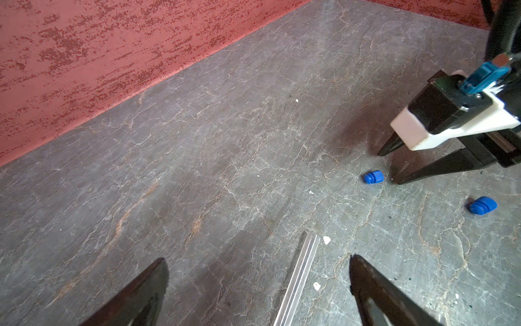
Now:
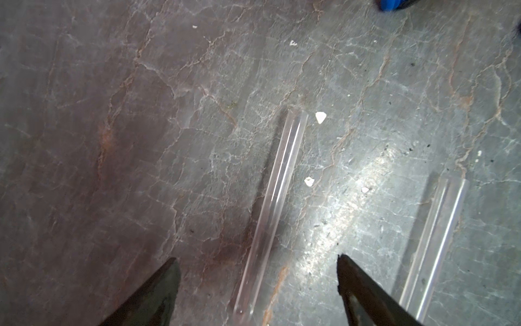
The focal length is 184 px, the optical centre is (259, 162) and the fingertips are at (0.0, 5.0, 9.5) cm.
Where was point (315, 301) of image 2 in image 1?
out of view
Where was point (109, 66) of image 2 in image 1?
[210, 188]
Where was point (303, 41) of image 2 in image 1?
[317, 192]
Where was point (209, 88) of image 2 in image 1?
[259, 209]
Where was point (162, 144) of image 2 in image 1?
[225, 236]
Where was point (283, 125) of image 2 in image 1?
[302, 240]
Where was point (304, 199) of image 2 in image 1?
[312, 300]
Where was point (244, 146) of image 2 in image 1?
[274, 249]
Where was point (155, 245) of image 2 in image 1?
[202, 308]
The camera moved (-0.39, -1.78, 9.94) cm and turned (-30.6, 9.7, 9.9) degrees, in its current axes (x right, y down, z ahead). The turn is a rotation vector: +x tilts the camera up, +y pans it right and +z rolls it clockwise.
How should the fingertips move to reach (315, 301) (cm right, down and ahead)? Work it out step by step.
In image 1: out of view, so can't triangulate
Estimated depth ≈ 14.0 cm
Right of the camera ≈ 4.3 cm
Down from the camera ≈ 9.9 cm
From the fingertips = (right, down, depth) - fingertips = (4.3, 9.9, 14.0) - (0.0, 5.0, 9.5) = (4.3, 4.9, 4.5) cm
Is that point where the fingertips would close? no
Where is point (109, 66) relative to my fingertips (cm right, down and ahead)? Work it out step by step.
In image 1: (210, 188)
Lens distortion: small
Corrected for the turn = (210, 188) rotated by (30.6, -9.7, -9.9) degrees = (167, 97)
Parallax in x = 167 - 109 = 58 px
Pixels from centre = 167 - 259 = -92 px
Depth = (focal length * move right - pixels from centre * move ahead) / parallax = (184 * (-0.39) - (-92) * 9.94) / 58 = (-71.76 - (-914.48)) / 58 = 842.72 / 58 = 14.5 cm
Right of the camera ≈ -11.9 cm
Down from the camera ≈ -7.1 cm
From the fingertips = (right, down, depth) - fingertips = (-11.9, -7.1, 14.5) - (0.0, 5.0, 9.5) = (-11.9, -12.1, 5.0) cm
Is that point where the fingertips would close? no
